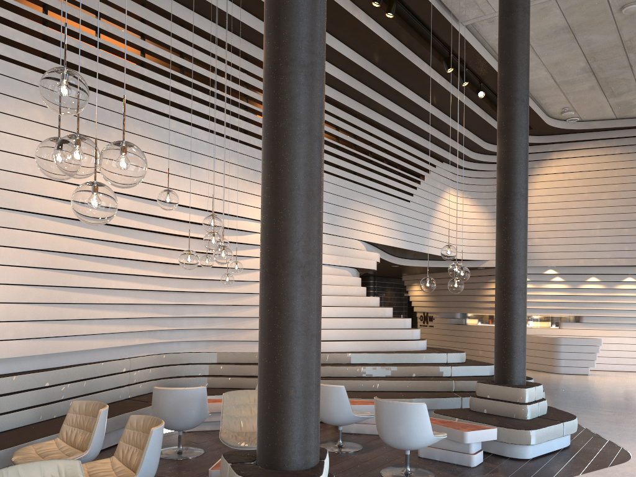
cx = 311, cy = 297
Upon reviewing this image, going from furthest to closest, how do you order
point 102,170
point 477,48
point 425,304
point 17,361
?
1. point 425,304
2. point 477,48
3. point 17,361
4. point 102,170

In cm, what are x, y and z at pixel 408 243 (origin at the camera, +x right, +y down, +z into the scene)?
(214, -120, 1203)

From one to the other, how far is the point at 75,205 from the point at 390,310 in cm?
777

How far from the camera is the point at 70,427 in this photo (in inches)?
191

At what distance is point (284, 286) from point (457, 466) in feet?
11.6

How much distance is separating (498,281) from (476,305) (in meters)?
9.62

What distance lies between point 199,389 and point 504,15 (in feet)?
19.1

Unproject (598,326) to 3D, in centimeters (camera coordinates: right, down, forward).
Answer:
(763, 76, 1456)

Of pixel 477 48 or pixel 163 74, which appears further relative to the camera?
pixel 477 48

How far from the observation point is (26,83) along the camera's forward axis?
17.6ft

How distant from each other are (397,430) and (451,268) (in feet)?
5.77

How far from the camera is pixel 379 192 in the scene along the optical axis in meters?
11.0

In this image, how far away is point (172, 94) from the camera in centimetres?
680

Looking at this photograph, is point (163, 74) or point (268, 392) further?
point (163, 74)

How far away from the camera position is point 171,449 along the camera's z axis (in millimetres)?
6068

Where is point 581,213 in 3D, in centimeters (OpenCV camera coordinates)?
(667, -208, 1356)

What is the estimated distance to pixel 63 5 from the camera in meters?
5.74

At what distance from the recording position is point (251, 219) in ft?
26.5

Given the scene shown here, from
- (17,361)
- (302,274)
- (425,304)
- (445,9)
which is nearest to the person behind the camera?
(302,274)

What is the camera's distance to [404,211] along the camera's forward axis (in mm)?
11822

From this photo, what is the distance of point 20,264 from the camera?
5381 millimetres

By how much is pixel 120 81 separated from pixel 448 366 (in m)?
6.01
